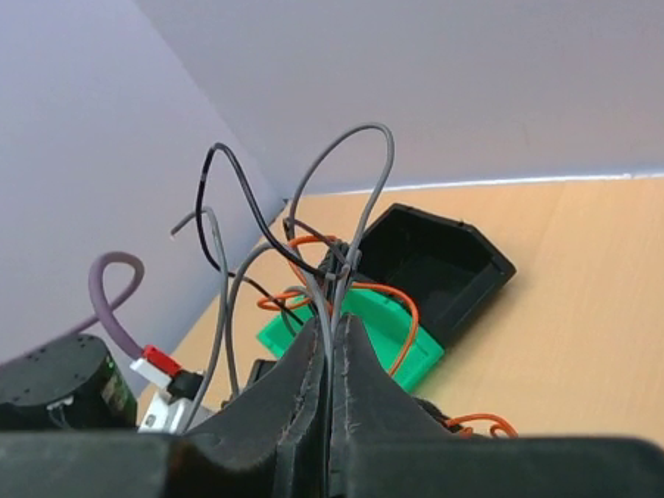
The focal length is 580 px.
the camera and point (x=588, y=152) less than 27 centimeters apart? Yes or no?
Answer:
No
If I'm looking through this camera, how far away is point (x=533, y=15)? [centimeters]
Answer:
59.6 centimeters
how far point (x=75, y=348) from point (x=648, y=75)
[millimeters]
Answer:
577 millimeters
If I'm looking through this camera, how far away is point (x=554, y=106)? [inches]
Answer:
26.1 inches
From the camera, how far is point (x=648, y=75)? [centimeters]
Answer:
57.8 centimeters
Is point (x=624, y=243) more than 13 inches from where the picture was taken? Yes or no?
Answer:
Yes
